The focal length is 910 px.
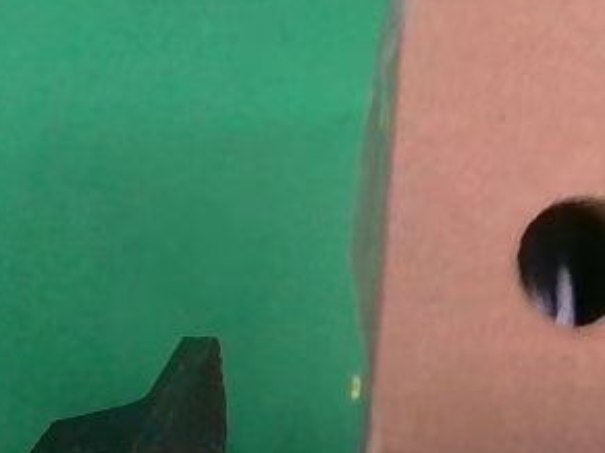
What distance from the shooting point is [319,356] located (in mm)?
379

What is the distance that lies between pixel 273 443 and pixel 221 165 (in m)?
0.12

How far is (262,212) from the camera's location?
15.33 inches

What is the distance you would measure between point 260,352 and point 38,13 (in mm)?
172

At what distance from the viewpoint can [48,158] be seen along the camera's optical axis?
0.41m

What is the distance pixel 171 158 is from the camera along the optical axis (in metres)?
0.40

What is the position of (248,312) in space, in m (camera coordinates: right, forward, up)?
(-0.021, 0.384, -0.036)

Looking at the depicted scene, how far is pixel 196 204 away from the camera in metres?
0.39

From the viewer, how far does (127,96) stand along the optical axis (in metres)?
0.41

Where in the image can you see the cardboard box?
[551,77]

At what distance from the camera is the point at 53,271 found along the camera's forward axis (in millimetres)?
396

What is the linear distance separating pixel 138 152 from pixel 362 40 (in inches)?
4.14

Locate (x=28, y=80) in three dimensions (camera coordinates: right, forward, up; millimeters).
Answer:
(-112, 412, 60)

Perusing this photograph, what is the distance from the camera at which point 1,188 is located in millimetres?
406
